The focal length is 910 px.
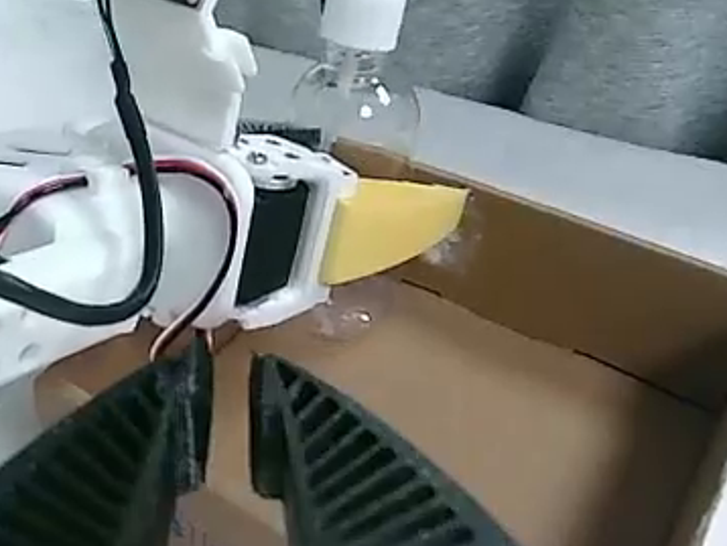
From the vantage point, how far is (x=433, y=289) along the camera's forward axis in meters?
0.37

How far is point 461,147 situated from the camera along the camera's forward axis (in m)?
0.49

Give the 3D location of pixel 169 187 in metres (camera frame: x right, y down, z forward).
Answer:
(-0.046, -0.020, 0.213)

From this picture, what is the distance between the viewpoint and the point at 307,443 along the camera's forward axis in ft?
0.38

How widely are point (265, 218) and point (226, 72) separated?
0.04 metres

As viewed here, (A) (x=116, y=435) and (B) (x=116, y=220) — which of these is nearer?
(A) (x=116, y=435)

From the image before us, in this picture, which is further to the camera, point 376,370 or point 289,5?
point 289,5

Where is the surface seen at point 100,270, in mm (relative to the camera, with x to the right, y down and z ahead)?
(-57, 0, 193)

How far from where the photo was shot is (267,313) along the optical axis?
0.25 m

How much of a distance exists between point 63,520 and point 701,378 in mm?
280

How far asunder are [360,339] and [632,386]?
0.327 feet

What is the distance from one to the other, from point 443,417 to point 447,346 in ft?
0.12

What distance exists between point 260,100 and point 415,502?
445 millimetres

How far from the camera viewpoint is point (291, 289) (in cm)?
25.4

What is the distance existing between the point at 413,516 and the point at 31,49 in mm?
486

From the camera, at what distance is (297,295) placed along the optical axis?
256mm

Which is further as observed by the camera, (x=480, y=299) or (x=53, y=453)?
(x=480, y=299)

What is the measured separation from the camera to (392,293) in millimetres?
370

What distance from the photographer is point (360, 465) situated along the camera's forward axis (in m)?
0.11

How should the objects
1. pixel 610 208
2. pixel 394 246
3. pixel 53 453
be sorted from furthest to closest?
pixel 610 208 > pixel 394 246 > pixel 53 453

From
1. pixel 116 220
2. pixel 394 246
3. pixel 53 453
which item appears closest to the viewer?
pixel 53 453

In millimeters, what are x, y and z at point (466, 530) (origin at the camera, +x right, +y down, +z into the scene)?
(11, 27, 100)

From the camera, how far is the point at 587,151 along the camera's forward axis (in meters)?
0.50
